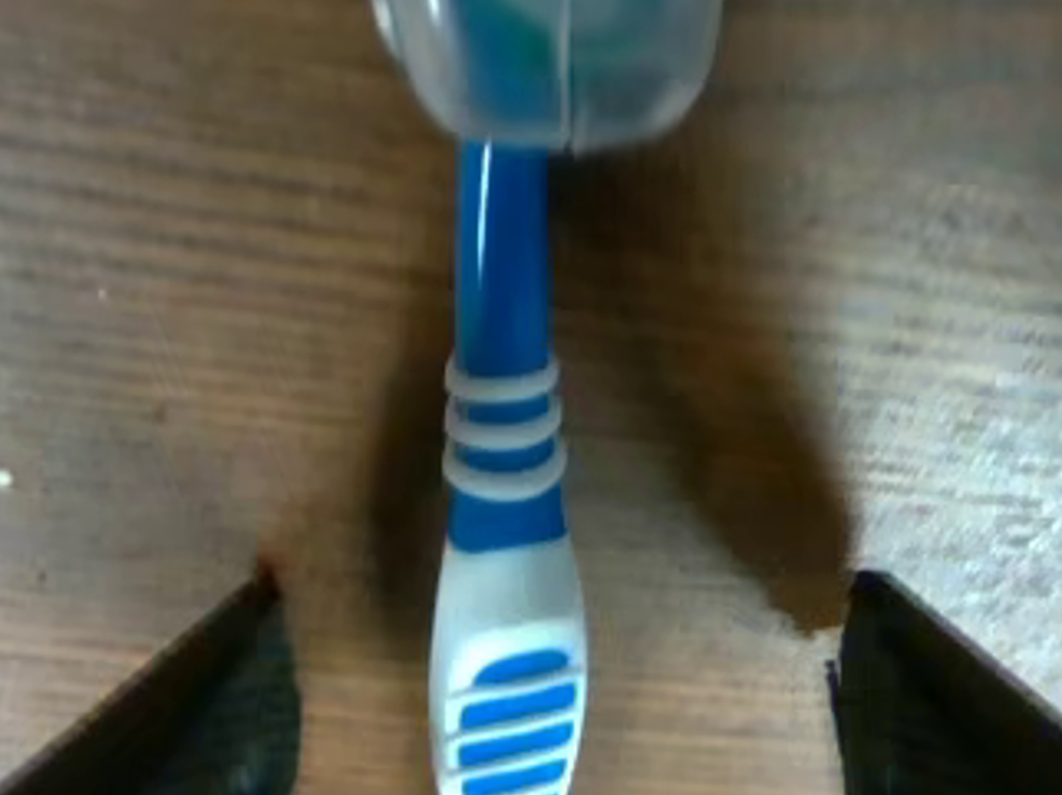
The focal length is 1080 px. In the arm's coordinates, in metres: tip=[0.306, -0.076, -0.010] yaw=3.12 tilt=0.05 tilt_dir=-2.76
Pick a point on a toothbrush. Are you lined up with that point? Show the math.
Toothbrush: pixel (512, 631)
Going straight down, the gripper lands at: (567, 632)
Offset right in the image: about -0.005 m
Offset up in the image: about 0.009 m
Image right, in the arm's axes = (cos(yaw), sin(yaw)) = (cos(3.12), sin(3.12)) = (-1.000, 0.022)
Image up, in the arm's axes = (-sin(yaw), cos(yaw)) = (-0.022, -1.000)
Move = offset right * image right + offset up * image up = -0.005 * (-1.000, 0.022) + 0.009 * (-0.022, -1.000) = (0.005, -0.009) m
New position = tip + move = (0.306, -0.076) + (0.005, -0.009) = (0.311, -0.085) m
Distance to move = sqrt(0.005^2 + (-0.009)^2) = 0.010 m
Lined up (within 0.02 m)? 0.010 < 0.02, so yes
